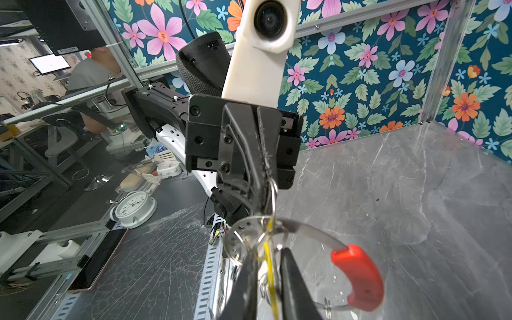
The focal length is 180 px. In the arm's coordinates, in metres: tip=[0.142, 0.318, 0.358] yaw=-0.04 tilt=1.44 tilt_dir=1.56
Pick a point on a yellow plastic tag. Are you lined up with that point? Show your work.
Yellow plastic tag: pixel (270, 276)
Spot straight below the gripper: (266, 256)
Offset right in the picture ≈ 0.002 m
Offset up in the picture ≈ -0.011 m
Picture right, in the arm's axes = (cos(yaw), sin(yaw)) = (cos(-0.04), sin(-0.04)) = (0.999, -0.040)
Picture up, in the arm's axes = (-sin(yaw), cos(yaw)) = (0.040, 0.999)
Move = offset right × picture right + offset up × picture up = 0.002 × (0.999, -0.040) + (-0.011) × (0.040, 0.999) = (0.002, -0.011) m
Target = tip + move = (0.142, 0.318) + (0.002, -0.011) = (0.144, 0.307) m
Length of the move = √(0.002² + (-0.011)²) = 0.011 m
Lined up (within 0.02 m)? 0.011 < 0.02, so yes
